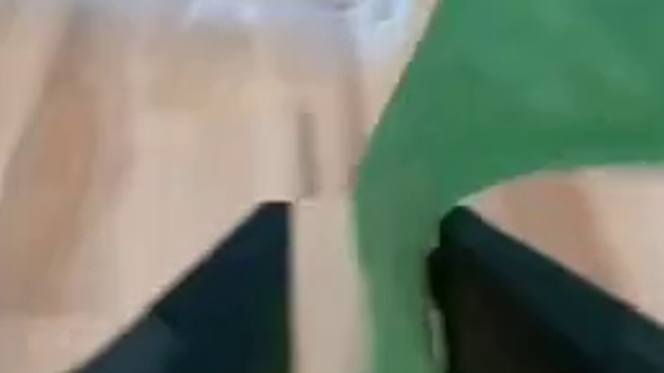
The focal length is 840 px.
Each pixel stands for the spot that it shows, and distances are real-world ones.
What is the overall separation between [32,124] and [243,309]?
25.0 centimetres

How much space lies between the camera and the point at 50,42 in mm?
331

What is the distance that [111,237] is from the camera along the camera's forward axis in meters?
0.27

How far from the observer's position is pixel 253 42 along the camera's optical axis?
0.34m

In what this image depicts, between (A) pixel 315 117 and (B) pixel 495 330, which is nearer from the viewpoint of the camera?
(B) pixel 495 330

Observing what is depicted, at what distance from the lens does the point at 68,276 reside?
0.26 m

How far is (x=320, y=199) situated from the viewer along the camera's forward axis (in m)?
0.29

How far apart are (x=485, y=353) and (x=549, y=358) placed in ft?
0.05

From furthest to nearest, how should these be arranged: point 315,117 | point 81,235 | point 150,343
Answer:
point 315,117, point 81,235, point 150,343

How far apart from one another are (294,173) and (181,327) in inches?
8.98

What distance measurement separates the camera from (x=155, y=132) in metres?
0.31

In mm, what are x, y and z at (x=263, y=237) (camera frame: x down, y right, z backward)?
(6, -8, -95)

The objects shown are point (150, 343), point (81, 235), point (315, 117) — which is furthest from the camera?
point (315, 117)

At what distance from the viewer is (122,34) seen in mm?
339

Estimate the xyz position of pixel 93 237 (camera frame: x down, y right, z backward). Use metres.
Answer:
(0.017, -0.078, -0.273)

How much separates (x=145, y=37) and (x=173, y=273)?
11.8 centimetres

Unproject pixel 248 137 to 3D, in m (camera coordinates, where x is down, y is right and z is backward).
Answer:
(-0.019, -0.031, -0.309)

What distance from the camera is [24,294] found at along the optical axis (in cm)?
25.7

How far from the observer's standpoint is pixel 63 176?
28.8 centimetres

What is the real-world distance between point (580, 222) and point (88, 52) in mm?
199

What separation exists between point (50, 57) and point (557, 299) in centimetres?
28.7
